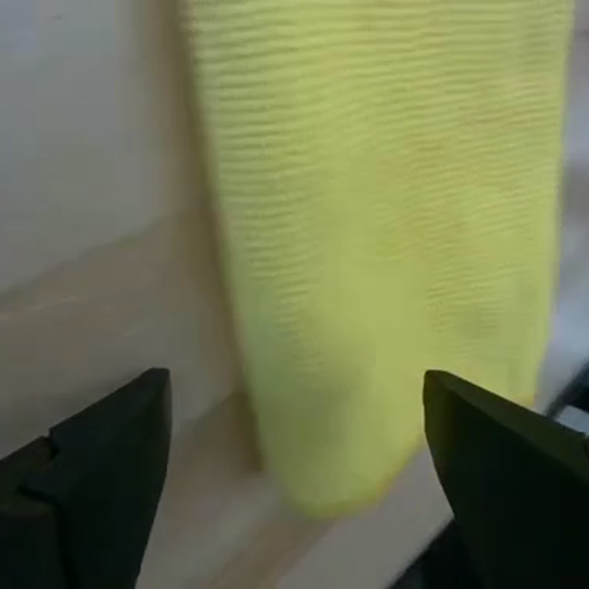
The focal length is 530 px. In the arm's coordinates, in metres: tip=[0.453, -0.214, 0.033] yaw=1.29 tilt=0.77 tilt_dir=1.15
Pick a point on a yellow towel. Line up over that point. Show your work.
Yellow towel: pixel (382, 100)
Where the gripper would land: (275, 378)
Error right in the image ≈ 0.027 m
Error up in the image ≈ 0.055 m
Image right, in the arm's axes = (cos(yaw), sin(yaw)) = (cos(1.29), sin(1.29)) = (0.277, 0.961)
Image up, in the arm's axes = (-sin(yaw), cos(yaw)) = (-0.961, 0.277)
Move = error right * image right + error up * image up = 0.027 * (0.277, 0.961) + 0.055 * (-0.961, 0.277) = (-0.045, 0.041) m
Target = tip + move = (0.453, -0.214) + (-0.045, 0.041) = (0.408, -0.173) m
Distance to move = sqrt((-0.045)^2 + 0.041^2) = 0.061 m
Already lined up (within 0.02 m)? 0.061 >= 0.02, so no
